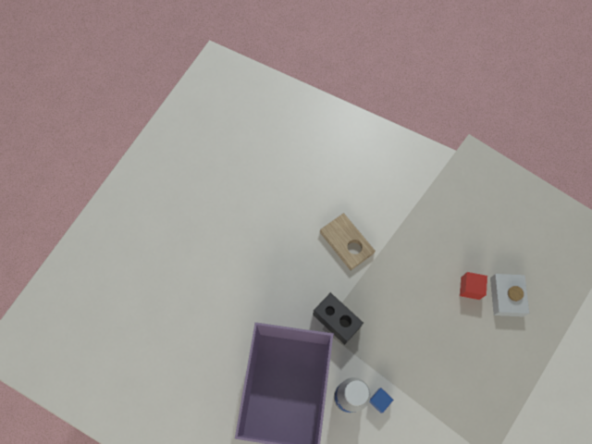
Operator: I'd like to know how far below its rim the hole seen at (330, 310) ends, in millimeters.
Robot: about 18 millimetres
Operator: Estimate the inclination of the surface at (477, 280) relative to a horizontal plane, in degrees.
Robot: about 0 deg
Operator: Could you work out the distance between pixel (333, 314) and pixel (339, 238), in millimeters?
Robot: about 126 millimetres
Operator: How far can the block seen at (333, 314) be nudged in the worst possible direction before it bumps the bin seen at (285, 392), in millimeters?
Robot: about 14 millimetres
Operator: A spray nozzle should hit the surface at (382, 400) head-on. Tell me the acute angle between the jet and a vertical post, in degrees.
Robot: about 0 deg
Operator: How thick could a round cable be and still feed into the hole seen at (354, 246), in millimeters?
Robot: about 25 millimetres
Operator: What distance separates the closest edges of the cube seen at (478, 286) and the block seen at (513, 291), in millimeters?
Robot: about 15 millimetres
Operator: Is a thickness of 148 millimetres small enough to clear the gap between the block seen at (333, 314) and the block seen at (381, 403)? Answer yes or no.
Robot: no
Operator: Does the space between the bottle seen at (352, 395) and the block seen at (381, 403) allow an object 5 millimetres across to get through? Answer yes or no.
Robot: yes
